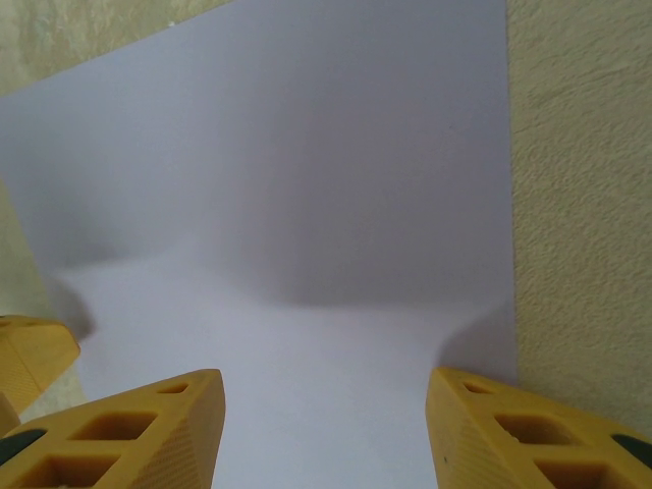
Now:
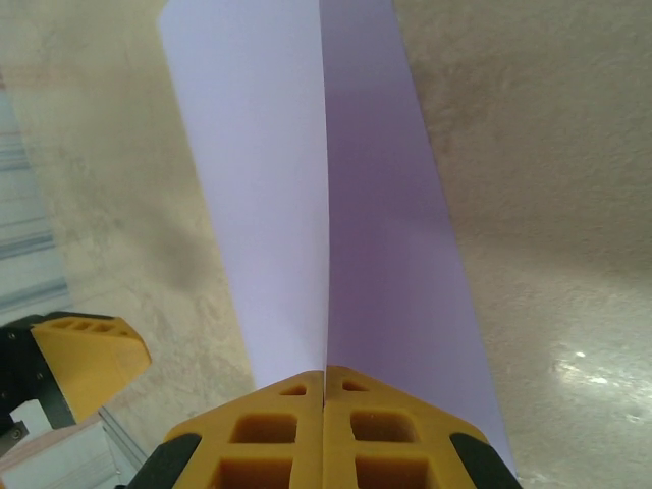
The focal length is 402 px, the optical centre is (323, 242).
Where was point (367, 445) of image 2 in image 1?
on the gripper
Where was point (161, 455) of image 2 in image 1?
on the gripper
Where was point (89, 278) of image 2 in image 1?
out of view
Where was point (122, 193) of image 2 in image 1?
out of view
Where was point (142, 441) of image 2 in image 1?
out of view
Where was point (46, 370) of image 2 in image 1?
out of view
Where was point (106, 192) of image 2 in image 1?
out of view
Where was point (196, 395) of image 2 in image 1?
hidden
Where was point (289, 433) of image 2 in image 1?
on the gripper
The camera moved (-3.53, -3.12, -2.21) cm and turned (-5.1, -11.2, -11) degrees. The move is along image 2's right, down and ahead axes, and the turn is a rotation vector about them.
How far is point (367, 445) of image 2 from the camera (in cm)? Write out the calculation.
Same point in image 1: it moves with the camera, so can't triangulate
Estimated depth ≈ 6.0 cm
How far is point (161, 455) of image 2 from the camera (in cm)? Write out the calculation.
Same point in image 1: it moves with the camera, so can't triangulate
Estimated depth ≈ 5.8 cm
